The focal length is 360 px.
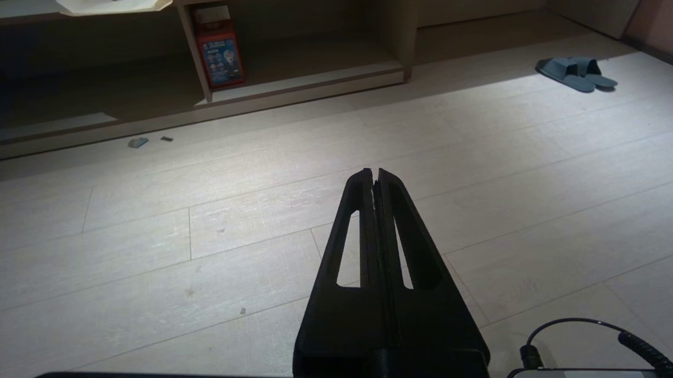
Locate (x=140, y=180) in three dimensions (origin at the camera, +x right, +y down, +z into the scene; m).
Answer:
(-0.611, -0.028, 1.124)

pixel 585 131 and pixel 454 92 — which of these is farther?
pixel 454 92

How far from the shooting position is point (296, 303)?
0.81 meters

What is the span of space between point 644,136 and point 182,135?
161.9 cm

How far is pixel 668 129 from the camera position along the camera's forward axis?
124.3 centimetres

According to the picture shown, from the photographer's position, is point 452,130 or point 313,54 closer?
point 452,130

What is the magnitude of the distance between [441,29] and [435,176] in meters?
1.19

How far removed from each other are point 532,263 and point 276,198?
2.288ft

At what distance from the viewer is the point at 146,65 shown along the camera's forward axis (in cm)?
153.3

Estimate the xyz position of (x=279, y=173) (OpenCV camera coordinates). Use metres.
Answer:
(-0.176, -0.051, 1.130)

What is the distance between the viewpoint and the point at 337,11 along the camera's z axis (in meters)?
1.72

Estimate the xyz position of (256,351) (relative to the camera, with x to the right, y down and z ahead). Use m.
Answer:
(-0.163, 0.333, 0.729)

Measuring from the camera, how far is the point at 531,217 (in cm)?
96.9

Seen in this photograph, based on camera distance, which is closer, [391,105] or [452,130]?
[452,130]

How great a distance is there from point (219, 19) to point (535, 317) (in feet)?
4.61

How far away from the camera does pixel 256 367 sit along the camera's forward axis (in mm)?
706

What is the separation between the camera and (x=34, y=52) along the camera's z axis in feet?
4.76

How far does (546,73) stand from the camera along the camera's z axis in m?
1.55

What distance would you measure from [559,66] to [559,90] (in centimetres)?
13.7

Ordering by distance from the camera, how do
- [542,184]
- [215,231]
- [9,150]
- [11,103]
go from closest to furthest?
1. [215,231]
2. [542,184]
3. [9,150]
4. [11,103]

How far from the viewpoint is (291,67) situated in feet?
4.89

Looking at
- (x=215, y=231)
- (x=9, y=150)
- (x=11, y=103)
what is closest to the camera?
(x=215, y=231)

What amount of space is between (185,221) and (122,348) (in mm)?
351
